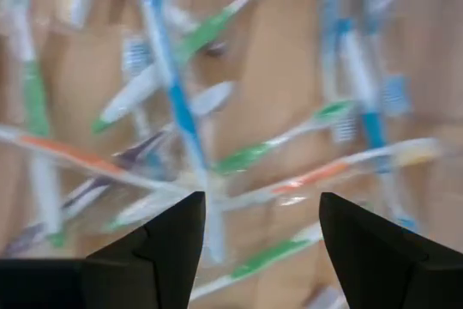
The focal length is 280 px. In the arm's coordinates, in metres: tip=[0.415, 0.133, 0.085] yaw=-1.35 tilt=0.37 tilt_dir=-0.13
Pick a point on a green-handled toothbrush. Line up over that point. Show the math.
Green-handled toothbrush: pixel (237, 162)
Going straight down, the gripper lands at: (233, 180)
Offset right in the image ≈ 0.002 m
Offset up in the image ≈ 0.013 m
Image right, in the arm's axes = (cos(yaw), sin(yaw)) = (cos(-1.35), sin(-1.35)) = (0.219, -0.976)
Image up, in the arm's axes = (-sin(yaw), cos(yaw)) = (0.976, 0.219)
Move = offset right × image right + offset up × image up = 0.002 × (0.219, -0.976) + 0.013 × (0.976, 0.219) = (0.013, 0.001) m
Target = tip + move = (0.415, 0.133) + (0.013, 0.001) = (0.428, 0.134) m
Distance to move = √(0.013² + 0.001²) = 0.013 m
Lined up to begin with (within 0.02 m)? 0.013 < 0.02, so yes
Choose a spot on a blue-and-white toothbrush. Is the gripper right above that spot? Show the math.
Blue-and-white toothbrush: pixel (214, 234)
Going straight down, the gripper lands at: (233, 180)
Offset right in the image ≈ -0.014 m
Offset up in the image ≈ -0.038 m
Image right, in the arm's axes = (cos(yaw), sin(yaw)) = (cos(-1.35), sin(-1.35)) = (0.219, -0.976)
Image up, in the arm's axes = (-sin(yaw), cos(yaw)) = (0.976, 0.219)
Move = offset right × image right + offset up × image up = -0.014 × (0.219, -0.976) + (-0.038) × (0.976, 0.219) = (-0.040, 0.005) m
Target = tip + move = (0.415, 0.133) + (-0.040, 0.005) = (0.375, 0.138) m
Distance to move = √((-0.040)² + 0.005²) = 0.040 m
Lined up (within 0.02 m)? 0.040 ≥ 0.02, so no
